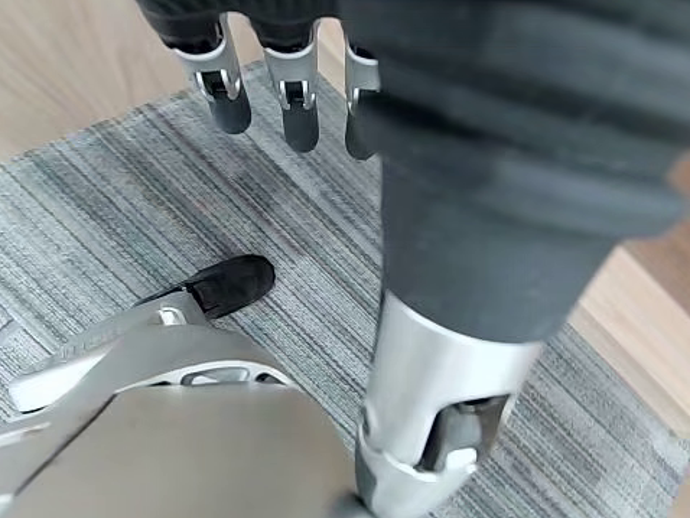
Along the camera's viewing axis, point x=90, y=478 is 11 cm out.
Seen from the camera, point x=341, y=277 lies at a depth of 62 cm.
Between point x=298, y=46 and point x=598, y=367, the greater distance from the camera belongs to point x=598, y=367.
Of point x=387, y=185 and point x=182, y=88, the more distant from the viewpoint is point x=182, y=88.
From the viewpoint of this photo, point x=429, y=215 is 7 cm away.
